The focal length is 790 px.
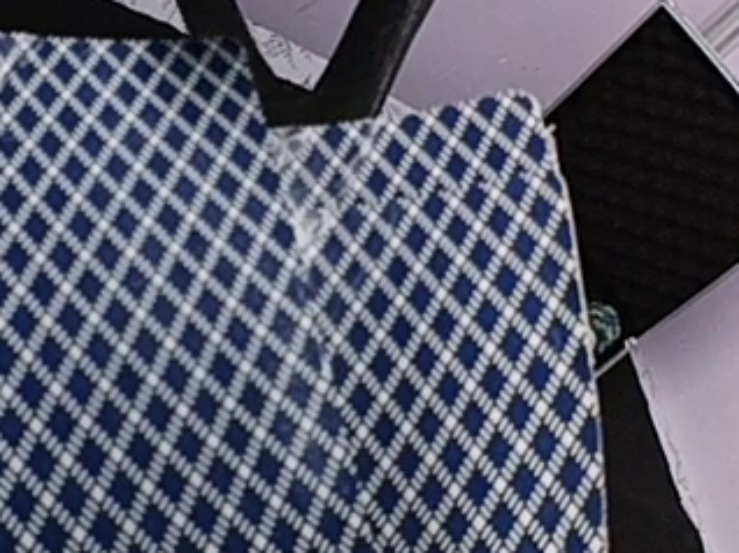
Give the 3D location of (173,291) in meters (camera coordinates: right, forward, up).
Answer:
(-0.017, 0.067, -0.001)

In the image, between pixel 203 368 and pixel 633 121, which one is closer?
pixel 203 368

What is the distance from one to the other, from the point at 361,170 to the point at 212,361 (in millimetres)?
24

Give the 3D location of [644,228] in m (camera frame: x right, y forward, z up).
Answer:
(0.228, 0.628, 0.039)

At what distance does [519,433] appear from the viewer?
0.213ft

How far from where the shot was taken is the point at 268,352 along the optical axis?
68 millimetres

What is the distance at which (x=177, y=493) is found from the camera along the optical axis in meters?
0.059

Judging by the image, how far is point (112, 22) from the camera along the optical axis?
49.7 cm

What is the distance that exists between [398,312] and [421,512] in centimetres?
1.8

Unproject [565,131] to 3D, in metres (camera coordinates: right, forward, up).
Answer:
(0.169, 0.656, 0.123)

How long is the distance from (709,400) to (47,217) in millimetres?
711

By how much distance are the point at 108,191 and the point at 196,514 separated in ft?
0.098

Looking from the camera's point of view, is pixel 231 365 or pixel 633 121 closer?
pixel 231 365

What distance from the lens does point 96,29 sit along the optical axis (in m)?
0.481

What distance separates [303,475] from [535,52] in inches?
30.44

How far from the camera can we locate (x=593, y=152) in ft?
2.117

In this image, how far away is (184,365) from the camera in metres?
0.064

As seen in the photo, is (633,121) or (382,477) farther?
(633,121)

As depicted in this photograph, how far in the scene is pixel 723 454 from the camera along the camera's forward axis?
2.122 feet

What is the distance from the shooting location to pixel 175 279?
6.7 centimetres

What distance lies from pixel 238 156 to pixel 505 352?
32mm
